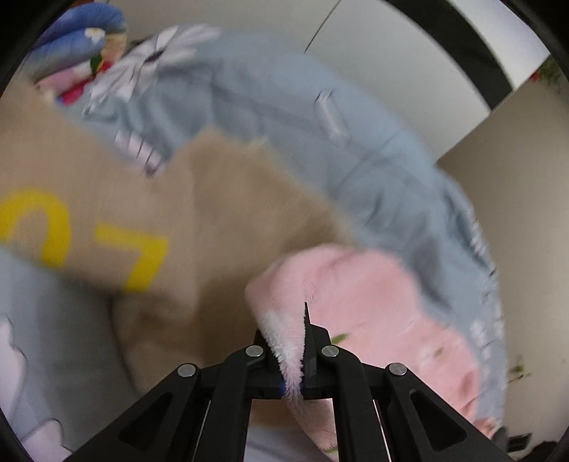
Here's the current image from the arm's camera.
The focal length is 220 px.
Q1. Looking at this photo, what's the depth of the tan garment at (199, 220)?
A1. 21.7 centimeters

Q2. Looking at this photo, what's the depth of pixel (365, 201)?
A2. 29.4 centimeters

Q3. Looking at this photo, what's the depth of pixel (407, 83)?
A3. 70.4 centimeters

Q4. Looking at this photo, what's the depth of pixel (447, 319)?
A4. 36.1 centimeters

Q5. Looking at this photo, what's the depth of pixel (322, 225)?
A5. 25.4 centimeters

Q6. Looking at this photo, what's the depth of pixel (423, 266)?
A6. 35.5 centimeters

